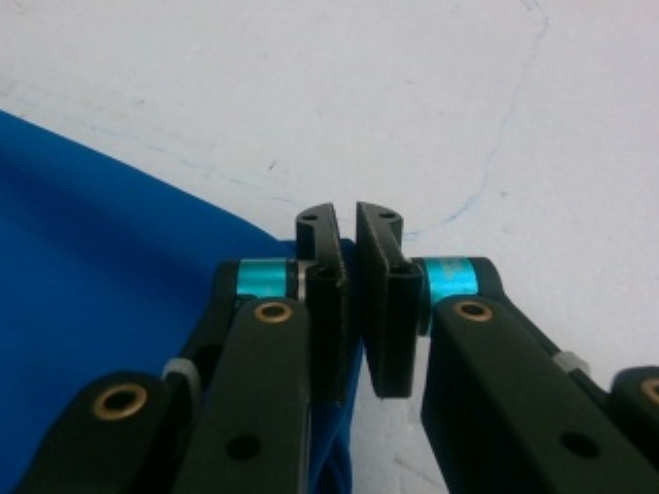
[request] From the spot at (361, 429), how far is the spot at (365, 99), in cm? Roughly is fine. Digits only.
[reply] 14
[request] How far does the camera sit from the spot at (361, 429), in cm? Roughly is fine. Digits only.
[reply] 12
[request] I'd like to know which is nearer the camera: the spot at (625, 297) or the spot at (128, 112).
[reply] spot at (625, 297)
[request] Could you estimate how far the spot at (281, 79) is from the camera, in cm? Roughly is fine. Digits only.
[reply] 20
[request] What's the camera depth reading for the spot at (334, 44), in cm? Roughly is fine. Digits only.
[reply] 22
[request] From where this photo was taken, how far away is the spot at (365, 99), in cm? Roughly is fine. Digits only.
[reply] 20
